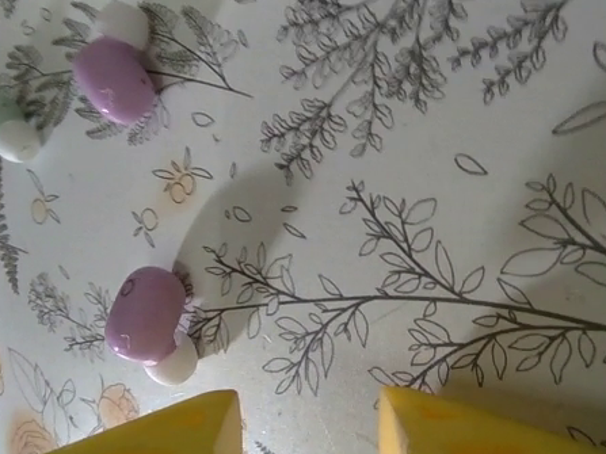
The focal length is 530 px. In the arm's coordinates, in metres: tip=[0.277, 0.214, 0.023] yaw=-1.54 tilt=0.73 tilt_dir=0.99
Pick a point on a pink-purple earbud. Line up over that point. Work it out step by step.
Pink-purple earbud: at (111, 75)
Where the gripper would land: (345, 393)
Offset right in the image ≈ -0.051 m
Offset up in the image ≈ 0.066 m
Image right, in the arm's axes = (cos(yaw), sin(yaw)) = (cos(-1.54), sin(-1.54)) = (0.031, -1.000)
Image up, in the arm's axes = (-sin(yaw), cos(yaw)) = (1.000, 0.031)
Move = offset right · image right + offset up · image up = -0.051 · (0.031, -1.000) + 0.066 · (1.000, 0.031) = (0.064, 0.053) m
Goal = tip + move = (0.277, 0.214) + (0.064, 0.053) = (0.341, 0.267) m
Length of the move = √(0.064² + 0.053²) = 0.083 m
Lined up before the move (within 0.02 m)? 0.083 ≥ 0.02, so no
